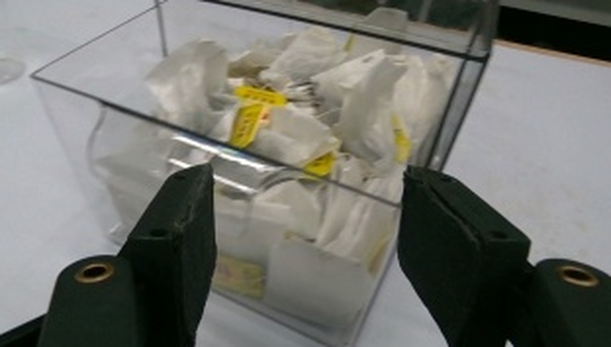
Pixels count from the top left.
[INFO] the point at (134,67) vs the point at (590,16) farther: The point at (590,16)
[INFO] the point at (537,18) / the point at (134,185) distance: 2141 millimetres
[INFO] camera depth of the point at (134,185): 167 millimetres
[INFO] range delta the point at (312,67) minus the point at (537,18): -1681 millimetres
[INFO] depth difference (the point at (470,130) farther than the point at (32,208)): 89 millimetres
